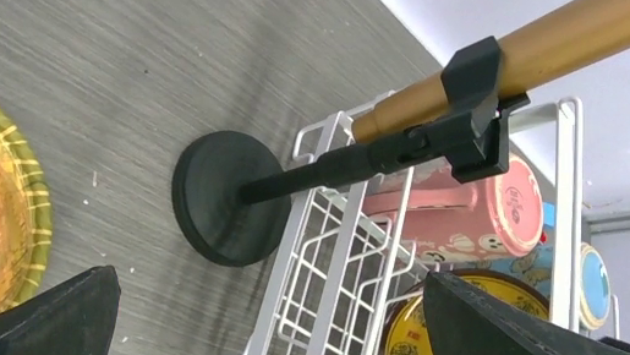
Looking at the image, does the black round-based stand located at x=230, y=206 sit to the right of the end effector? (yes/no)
No
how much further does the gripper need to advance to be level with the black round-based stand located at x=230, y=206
Approximately 7.3 inches
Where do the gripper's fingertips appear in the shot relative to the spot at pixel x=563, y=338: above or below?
Above
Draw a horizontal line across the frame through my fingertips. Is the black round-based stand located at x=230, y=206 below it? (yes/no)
No
